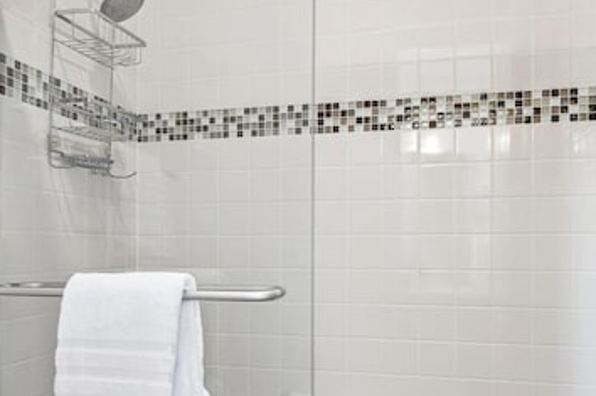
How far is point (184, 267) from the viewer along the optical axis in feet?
3.93

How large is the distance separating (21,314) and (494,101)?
143cm

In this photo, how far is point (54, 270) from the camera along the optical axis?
127 cm

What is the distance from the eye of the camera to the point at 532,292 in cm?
176

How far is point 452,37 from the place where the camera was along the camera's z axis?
1859 mm

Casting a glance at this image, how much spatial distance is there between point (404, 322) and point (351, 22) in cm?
97

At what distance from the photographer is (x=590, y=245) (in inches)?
68.3

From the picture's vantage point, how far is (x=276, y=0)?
122cm

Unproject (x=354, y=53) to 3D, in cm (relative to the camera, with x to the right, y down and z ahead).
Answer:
(18, -46, 194)

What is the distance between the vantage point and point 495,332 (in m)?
1.77

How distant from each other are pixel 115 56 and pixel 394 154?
93 cm

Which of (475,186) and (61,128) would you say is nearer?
(61,128)

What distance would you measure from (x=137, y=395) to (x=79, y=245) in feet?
1.17

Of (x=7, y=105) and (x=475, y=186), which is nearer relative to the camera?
(x=7, y=105)

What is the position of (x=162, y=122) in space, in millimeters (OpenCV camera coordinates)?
(-279, -154, 1234)

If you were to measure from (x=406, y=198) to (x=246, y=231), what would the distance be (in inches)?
31.9

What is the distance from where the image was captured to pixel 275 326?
1.19 metres

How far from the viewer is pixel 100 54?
1298 mm

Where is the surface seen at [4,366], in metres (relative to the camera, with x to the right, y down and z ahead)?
(-0.68, 0.39, 1.33)

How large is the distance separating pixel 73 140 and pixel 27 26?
0.96 ft

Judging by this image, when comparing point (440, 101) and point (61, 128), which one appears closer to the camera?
point (61, 128)
